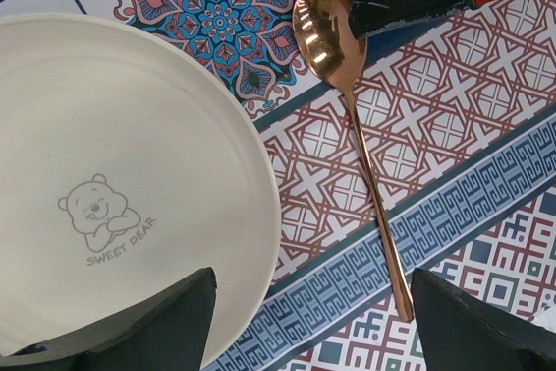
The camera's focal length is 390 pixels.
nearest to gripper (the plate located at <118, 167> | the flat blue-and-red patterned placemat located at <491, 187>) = plate
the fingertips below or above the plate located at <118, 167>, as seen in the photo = below
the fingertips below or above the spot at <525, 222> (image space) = below
